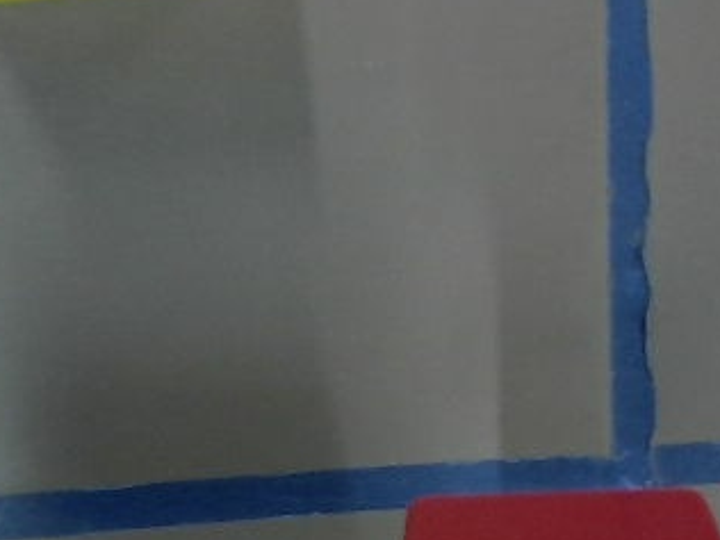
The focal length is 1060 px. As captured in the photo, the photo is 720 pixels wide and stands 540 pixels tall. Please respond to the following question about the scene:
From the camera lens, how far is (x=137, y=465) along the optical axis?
23.3cm

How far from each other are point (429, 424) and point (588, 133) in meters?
0.072

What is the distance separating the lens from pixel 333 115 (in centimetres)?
22.2

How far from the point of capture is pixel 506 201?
223 mm

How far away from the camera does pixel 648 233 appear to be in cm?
22.3

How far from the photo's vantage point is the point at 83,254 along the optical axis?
0.227 metres

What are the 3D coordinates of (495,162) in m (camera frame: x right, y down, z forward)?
(0.029, -0.023, 0.222)

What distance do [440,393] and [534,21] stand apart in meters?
0.082

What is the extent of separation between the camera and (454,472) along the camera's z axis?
23.1 centimetres

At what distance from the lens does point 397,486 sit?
9.12 inches

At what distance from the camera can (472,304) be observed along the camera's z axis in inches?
8.91

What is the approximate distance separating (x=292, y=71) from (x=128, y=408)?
0.079 metres

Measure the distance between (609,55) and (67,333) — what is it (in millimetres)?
128

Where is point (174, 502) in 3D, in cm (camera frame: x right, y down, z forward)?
(-3.9, 5.0, 23.4)

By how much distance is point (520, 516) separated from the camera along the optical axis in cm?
16.6

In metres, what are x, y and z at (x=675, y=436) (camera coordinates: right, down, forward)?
(0.070, 0.037, 0.229)

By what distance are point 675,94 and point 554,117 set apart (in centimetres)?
2.6

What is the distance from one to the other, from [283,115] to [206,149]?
17mm
